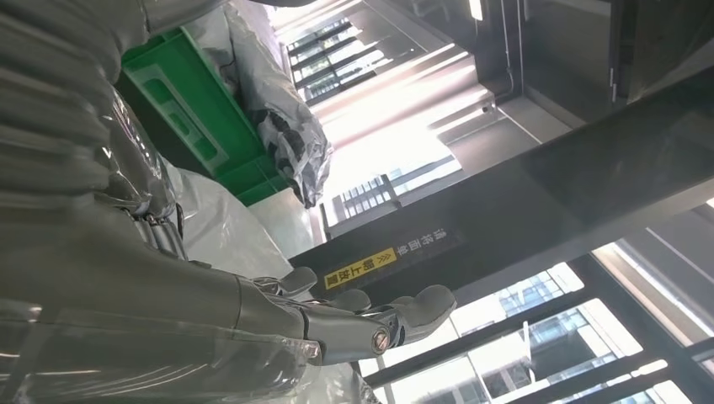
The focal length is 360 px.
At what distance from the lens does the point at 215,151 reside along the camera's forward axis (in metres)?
0.603

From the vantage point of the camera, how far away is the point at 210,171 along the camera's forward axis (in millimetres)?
614

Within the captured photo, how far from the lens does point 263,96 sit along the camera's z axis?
1.890 feet

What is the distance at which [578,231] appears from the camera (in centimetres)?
36.8

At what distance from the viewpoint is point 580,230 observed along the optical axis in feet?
1.210

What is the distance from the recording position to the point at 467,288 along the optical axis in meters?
0.378

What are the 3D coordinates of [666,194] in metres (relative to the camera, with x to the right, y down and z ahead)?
(0.311, -0.013, 0.359)

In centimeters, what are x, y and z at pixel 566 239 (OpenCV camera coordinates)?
(21.5, 3.3, 36.8)

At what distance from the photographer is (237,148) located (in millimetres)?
604

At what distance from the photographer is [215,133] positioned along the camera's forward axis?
1.919ft

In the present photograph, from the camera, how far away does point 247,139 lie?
0.597 m
